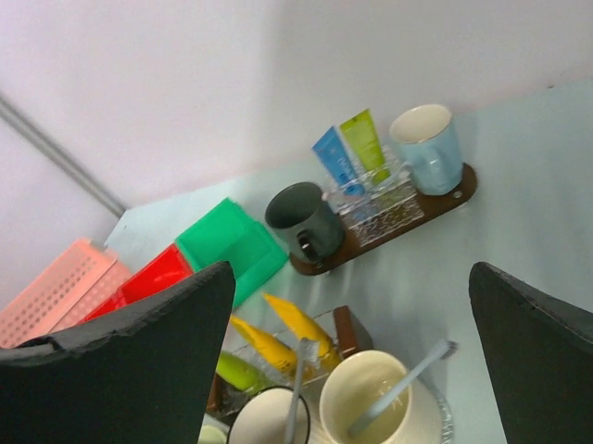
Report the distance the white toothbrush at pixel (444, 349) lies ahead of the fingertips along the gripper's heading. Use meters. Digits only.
0.04

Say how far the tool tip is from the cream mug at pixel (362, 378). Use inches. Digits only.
11

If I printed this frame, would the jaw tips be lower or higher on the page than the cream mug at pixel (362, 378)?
Higher.

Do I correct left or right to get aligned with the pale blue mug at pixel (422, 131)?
right

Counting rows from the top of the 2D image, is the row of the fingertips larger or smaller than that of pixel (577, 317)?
Smaller.

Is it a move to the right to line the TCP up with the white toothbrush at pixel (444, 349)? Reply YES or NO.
YES.

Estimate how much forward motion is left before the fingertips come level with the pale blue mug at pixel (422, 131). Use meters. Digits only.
0.36

